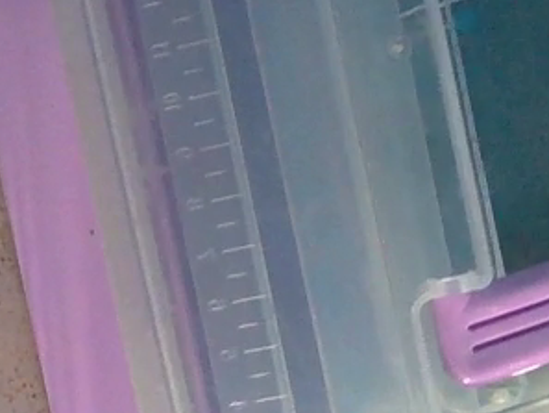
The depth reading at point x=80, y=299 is 23.5 cm.
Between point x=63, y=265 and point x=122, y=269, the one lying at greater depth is point x=63, y=265.
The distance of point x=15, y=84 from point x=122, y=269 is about 12.6 cm.
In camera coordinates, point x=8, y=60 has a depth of 23.9 cm.
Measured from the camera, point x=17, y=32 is 23.5 cm away.
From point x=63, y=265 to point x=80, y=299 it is 1.3 cm.
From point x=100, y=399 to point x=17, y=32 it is 12.4 cm.
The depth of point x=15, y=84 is 23.9 cm.
